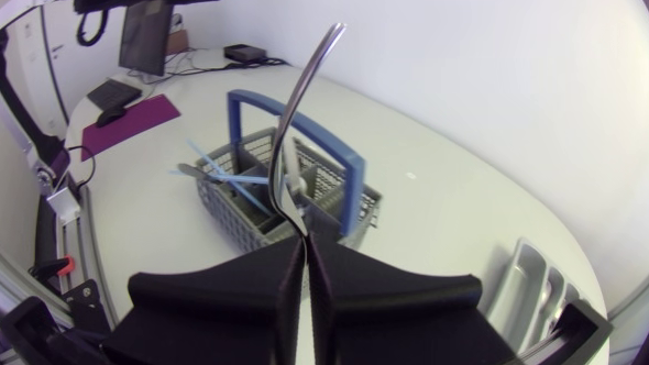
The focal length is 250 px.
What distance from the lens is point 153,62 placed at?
2.424ft

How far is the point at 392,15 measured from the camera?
631 millimetres

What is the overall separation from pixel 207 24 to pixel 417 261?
193.6 centimetres

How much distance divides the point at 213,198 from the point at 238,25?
132.1cm

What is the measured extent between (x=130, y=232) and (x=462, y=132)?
860 millimetres

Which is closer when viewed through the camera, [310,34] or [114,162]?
[114,162]

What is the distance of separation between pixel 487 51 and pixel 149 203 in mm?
875

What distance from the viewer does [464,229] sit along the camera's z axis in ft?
1.430

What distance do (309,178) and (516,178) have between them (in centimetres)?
63.0

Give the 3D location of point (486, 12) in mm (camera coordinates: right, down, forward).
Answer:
(435, -434, 434)

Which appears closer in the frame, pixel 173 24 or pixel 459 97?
pixel 459 97

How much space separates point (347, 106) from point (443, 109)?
0.307 meters

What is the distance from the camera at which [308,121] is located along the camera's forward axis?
0.772ft

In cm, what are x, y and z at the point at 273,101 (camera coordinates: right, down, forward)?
(-5.4, -8.7, 25.5)

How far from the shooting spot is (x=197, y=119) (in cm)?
63.3

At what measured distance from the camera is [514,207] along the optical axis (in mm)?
497

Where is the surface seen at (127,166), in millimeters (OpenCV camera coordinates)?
(-468, -34, 459)

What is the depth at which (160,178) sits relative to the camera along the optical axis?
0.448m

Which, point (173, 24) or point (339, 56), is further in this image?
point (173, 24)

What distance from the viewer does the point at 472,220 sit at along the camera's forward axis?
454mm

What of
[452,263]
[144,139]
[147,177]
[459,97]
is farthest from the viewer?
[459,97]

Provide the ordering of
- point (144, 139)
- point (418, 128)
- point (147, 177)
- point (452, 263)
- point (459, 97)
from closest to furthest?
1. point (452, 263)
2. point (147, 177)
3. point (144, 139)
4. point (459, 97)
5. point (418, 128)

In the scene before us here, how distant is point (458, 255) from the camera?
390 mm
